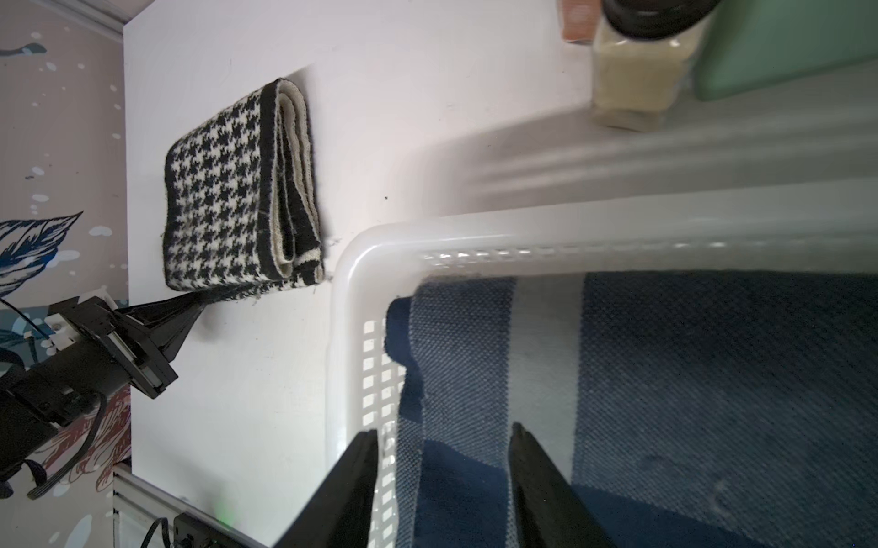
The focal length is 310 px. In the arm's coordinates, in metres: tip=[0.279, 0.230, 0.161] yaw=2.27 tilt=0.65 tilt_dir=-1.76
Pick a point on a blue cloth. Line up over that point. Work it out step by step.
Blue cloth: pixel (724, 450)
Going straight down, the gripper lands at: (494, 386)
Offset right in the picture ≈ 0.089 m
Offset up in the picture ≈ -0.014 m
Picture right, in the arm's axes = (cos(yaw), sin(yaw)) = (cos(2.27), sin(2.27)) = (-0.644, 0.765)
Picture up, in the arm's axes = (-sin(yaw), cos(yaw)) = (-0.765, -0.644)
Move = offset right × picture right + offset up × picture up = 0.089 × (-0.644, 0.765) + (-0.014) × (-0.765, -0.644) = (-0.047, 0.077) m
New position = tip + move = (0.279, 0.230) + (-0.047, 0.077) = (0.232, 0.307) m
Length of the move = √((-0.047)² + 0.077²) = 0.090 m
Lined up before moving (within 0.02 m)? 0.090 ≥ 0.02, so no
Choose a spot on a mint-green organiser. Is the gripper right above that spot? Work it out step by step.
Mint-green organiser: pixel (773, 40)
Going straight down, the gripper lands at: (494, 386)
Offset right in the picture ≈ 0.117 m
Offset up in the picture ≈ 0.150 m
Picture right, in the arm's axes = (cos(yaw), sin(yaw)) = (cos(2.27), sin(2.27)) = (-0.644, 0.765)
Picture up, in the arm's axes = (-sin(yaw), cos(yaw)) = (-0.765, -0.644)
Move = offset right × picture right + offset up × picture up = 0.117 × (-0.644, 0.765) + 0.150 × (-0.765, -0.644) = (-0.190, -0.007) m
New position = tip + move = (0.279, 0.230) + (-0.190, -0.007) = (0.089, 0.223) m
Length of the move = √((-0.190)² + (-0.007)²) = 0.190 m
Lined up (within 0.02 m)? 0.190 ≥ 0.02, so no
